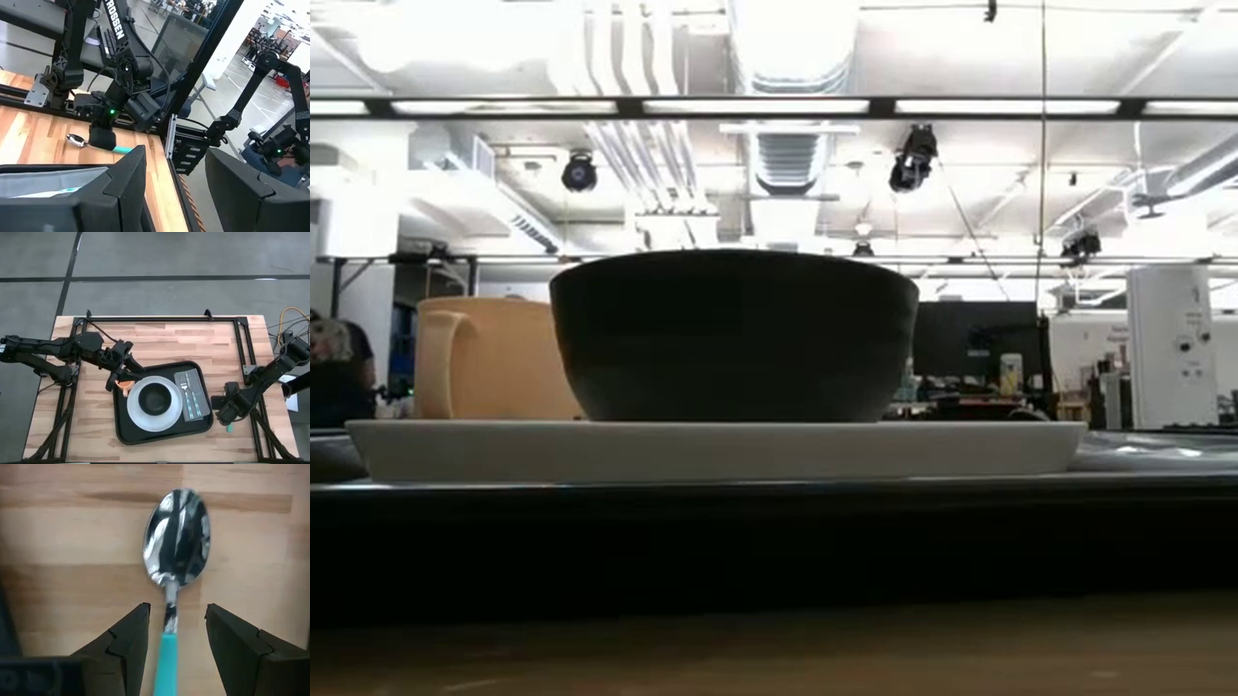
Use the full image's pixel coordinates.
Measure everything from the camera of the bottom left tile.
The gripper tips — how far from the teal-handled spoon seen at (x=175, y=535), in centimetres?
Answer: 4.3
